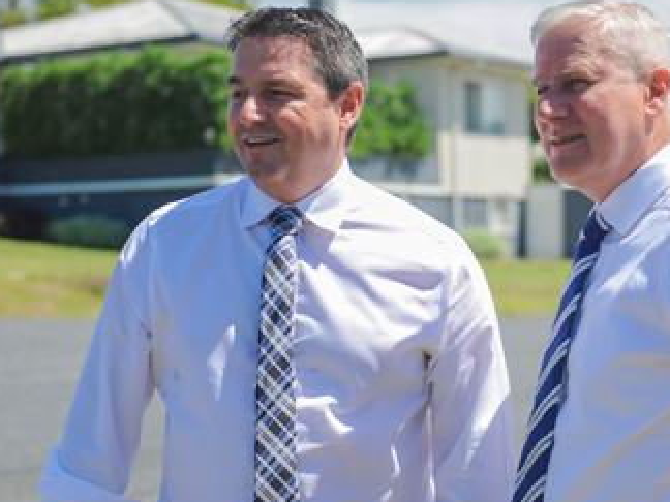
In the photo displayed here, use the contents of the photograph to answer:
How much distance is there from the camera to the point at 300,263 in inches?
121

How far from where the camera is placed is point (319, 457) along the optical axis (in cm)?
298

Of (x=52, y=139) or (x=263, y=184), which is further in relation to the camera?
(x=52, y=139)

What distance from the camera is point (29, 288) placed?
20.9 m

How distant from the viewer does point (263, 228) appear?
315cm

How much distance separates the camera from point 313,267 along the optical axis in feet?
10.1

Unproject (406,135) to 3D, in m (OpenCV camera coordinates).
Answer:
(1.88, -3.04, 36.47)

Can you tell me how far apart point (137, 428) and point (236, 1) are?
219ft

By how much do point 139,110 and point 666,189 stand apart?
104 feet

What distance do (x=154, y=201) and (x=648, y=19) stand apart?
101 feet

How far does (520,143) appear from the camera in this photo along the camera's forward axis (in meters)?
40.6

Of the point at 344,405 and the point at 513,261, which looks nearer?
the point at 344,405

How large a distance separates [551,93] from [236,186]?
0.86 meters

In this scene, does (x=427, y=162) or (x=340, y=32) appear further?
(x=427, y=162)

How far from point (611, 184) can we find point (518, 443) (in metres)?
6.83

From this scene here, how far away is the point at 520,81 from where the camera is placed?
132 feet

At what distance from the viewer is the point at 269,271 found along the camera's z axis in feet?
10.0

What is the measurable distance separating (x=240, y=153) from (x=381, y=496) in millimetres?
822

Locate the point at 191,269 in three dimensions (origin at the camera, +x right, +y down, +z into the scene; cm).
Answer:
(-32, 4, 310)

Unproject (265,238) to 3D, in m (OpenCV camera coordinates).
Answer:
(-0.16, -0.03, 3.14)

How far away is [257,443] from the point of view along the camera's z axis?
117 inches
